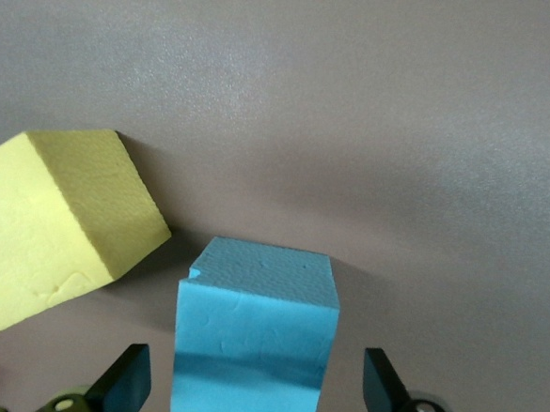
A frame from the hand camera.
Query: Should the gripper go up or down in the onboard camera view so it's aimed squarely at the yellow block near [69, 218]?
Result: The gripper should go up.
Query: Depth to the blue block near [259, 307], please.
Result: Its depth is about 13.2 centimeters.
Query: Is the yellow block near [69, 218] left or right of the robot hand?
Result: Left!
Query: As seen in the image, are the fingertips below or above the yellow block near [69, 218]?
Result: The fingertips appear below the yellow block near [69, 218] in the image.
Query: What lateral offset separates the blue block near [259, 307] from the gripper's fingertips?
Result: 0.3 centimeters to the right to line up with the blue block near [259, 307].
